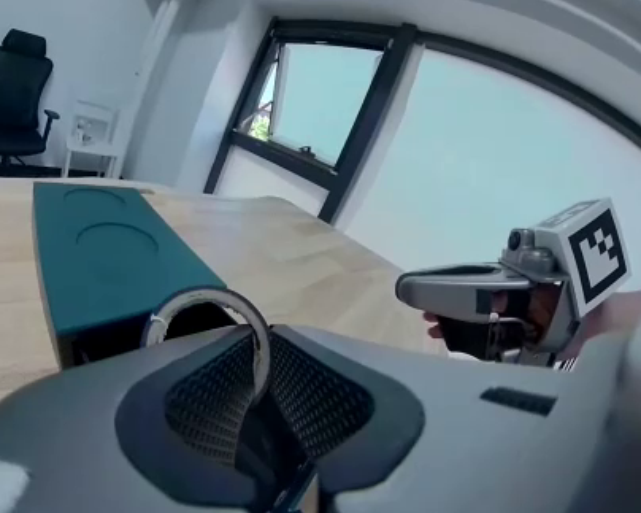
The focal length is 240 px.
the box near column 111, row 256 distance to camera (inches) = 6.5
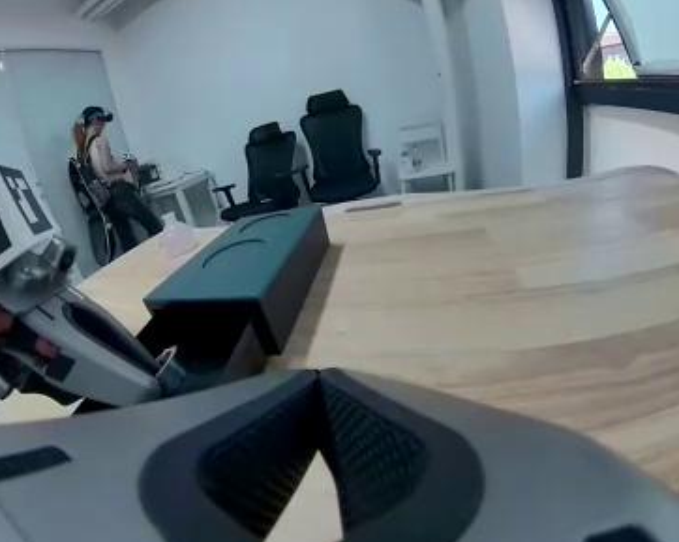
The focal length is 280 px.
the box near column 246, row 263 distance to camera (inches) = 11.7
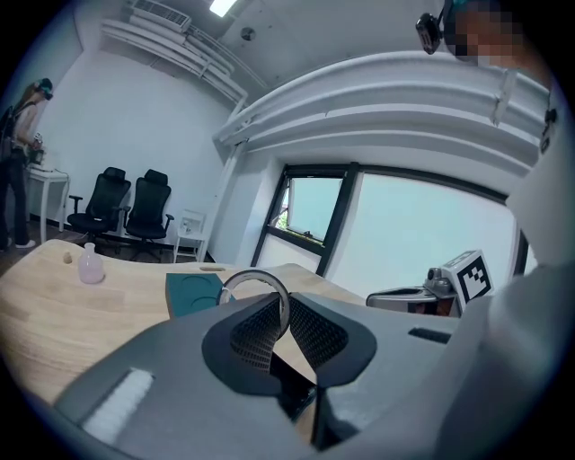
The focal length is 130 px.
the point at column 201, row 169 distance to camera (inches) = 76.2
